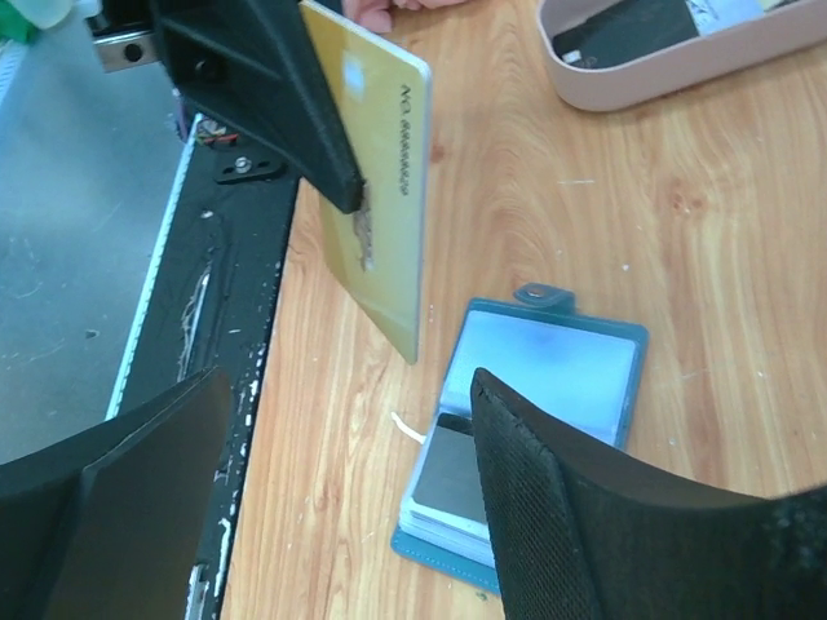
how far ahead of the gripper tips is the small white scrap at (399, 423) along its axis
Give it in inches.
3.3 inches or so.
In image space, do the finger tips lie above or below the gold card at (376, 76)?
In the image, the finger tips are below the gold card at (376, 76).
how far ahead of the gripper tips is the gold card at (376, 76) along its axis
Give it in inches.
1.2 inches or so.
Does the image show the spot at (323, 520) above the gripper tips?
No.
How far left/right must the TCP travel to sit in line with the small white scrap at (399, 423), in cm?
2.6 centimeters to the right.
